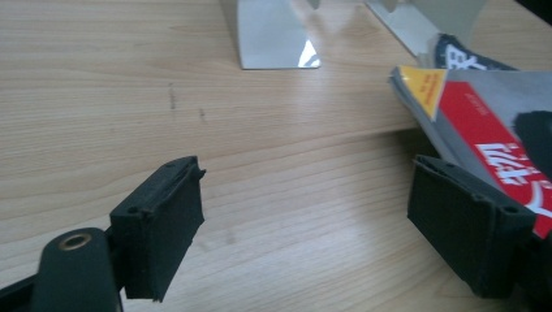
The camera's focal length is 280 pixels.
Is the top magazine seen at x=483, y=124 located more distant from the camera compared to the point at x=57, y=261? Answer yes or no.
yes

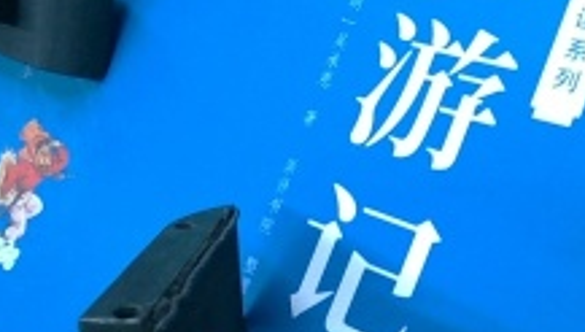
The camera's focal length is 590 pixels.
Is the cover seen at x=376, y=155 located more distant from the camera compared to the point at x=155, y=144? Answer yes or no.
no

